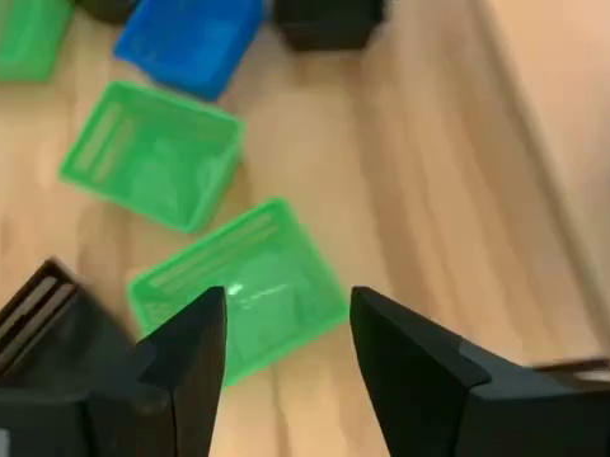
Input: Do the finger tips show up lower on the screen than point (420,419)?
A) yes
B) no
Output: B
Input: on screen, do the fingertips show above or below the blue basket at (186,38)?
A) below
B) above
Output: A
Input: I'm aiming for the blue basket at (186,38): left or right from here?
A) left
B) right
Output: A
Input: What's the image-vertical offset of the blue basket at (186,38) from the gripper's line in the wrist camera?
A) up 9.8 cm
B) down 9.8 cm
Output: A
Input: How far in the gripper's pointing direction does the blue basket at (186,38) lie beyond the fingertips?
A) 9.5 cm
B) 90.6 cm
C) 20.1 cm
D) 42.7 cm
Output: D
